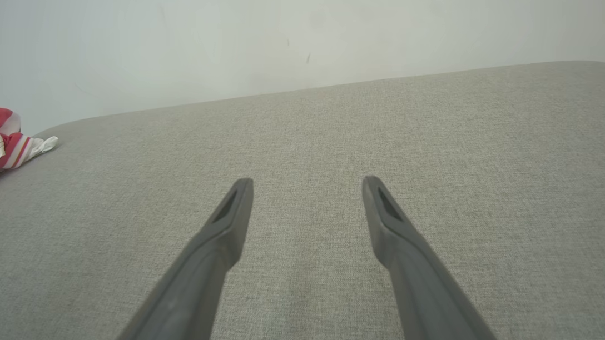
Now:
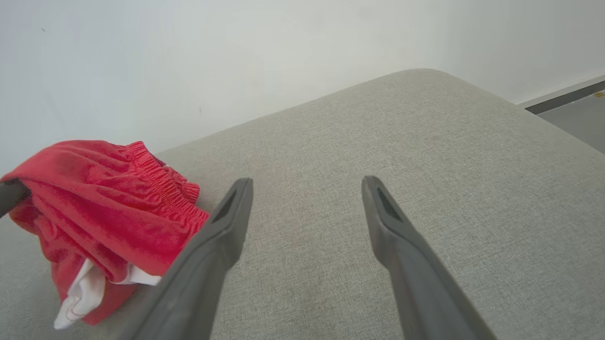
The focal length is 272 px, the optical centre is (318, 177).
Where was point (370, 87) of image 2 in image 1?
[545, 70]
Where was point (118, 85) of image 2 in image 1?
[235, 15]
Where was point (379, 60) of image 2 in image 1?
[543, 40]
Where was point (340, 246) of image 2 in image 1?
[542, 291]
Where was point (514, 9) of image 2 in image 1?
out of view
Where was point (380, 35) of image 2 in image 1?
[557, 7]
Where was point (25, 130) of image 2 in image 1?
[136, 46]
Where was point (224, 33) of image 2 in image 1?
out of view
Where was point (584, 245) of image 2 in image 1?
out of view
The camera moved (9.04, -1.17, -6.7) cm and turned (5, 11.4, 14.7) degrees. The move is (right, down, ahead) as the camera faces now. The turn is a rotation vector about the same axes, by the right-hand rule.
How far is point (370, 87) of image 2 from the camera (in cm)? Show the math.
In image 1: (545, 70)
Lens distortion: too large to triangulate
Depth ~ 47.6 cm
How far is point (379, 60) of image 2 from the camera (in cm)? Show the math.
In image 1: (543, 40)
Lens distortion: too large to triangulate
Depth ~ 62.6 cm
